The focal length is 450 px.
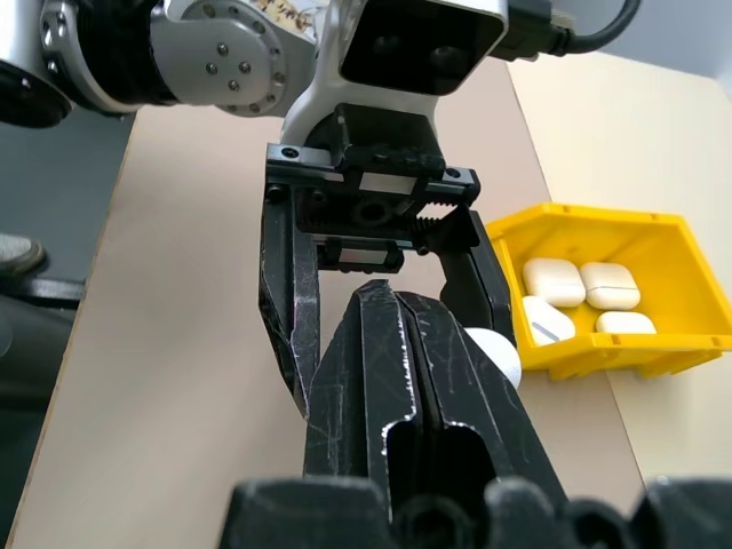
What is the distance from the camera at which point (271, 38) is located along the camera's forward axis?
7.71 inches

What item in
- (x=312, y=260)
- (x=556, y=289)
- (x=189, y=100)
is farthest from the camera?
(x=556, y=289)

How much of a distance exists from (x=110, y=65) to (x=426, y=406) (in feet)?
0.77

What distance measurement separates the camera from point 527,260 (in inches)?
14.72

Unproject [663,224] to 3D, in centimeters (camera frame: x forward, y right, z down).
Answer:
(35.9, 24.4, -4.1)

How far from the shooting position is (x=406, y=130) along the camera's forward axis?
0.15 metres

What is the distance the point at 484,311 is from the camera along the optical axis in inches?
5.70

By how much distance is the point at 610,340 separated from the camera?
0.29 meters

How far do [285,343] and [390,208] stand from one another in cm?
6.4

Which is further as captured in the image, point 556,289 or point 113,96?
point 556,289

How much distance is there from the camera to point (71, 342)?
260 mm

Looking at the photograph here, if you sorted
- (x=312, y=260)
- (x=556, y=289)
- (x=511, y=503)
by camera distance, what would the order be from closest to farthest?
(x=511, y=503) → (x=312, y=260) → (x=556, y=289)

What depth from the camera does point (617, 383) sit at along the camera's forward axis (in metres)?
0.35

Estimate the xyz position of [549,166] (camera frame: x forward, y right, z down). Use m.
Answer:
(0.476, 0.200, -0.115)

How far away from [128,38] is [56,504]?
22.6cm

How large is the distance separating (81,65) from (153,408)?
0.18m

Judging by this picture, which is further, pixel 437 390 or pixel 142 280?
pixel 142 280

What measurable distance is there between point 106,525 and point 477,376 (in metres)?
0.24

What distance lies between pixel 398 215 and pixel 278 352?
6.9 centimetres

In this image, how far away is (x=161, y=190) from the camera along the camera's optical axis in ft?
1.08

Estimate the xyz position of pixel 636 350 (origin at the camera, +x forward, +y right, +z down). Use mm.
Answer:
(299, 184, 50)

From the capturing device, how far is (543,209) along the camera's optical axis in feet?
1.07
